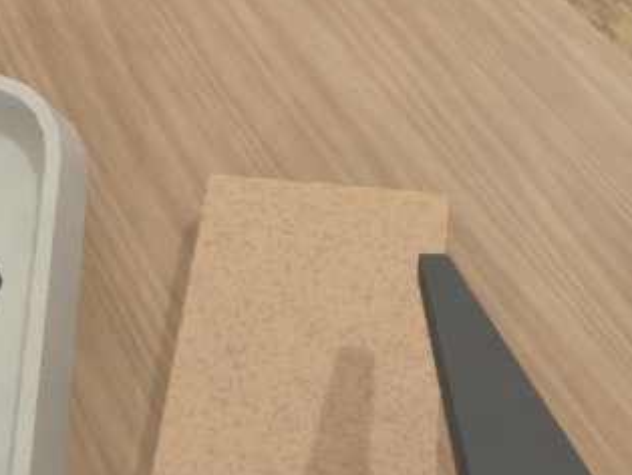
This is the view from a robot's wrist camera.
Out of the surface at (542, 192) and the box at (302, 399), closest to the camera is the box at (302, 399).
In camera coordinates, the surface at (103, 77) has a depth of 20.3 centimetres.
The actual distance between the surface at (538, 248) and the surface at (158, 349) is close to 11.9 centimetres.
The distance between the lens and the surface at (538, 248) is 17.6 centimetres.
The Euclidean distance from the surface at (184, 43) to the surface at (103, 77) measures 3.1 centimetres.
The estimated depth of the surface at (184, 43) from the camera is 20.4 centimetres.
